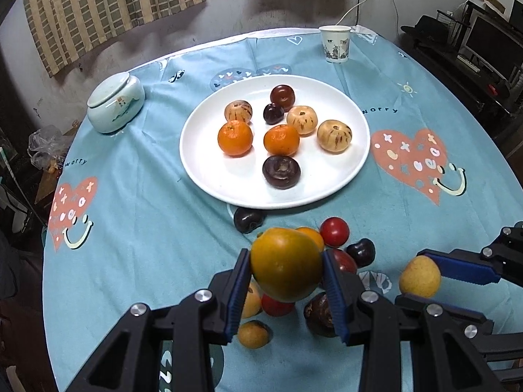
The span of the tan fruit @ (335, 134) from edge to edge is 4.4 cm.
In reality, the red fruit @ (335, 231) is 2.9 cm wide.
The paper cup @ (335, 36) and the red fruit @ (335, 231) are 40.8 cm apart.
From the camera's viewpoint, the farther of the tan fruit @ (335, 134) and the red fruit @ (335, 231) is the tan fruit.
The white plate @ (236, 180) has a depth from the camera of 26.8 cm.
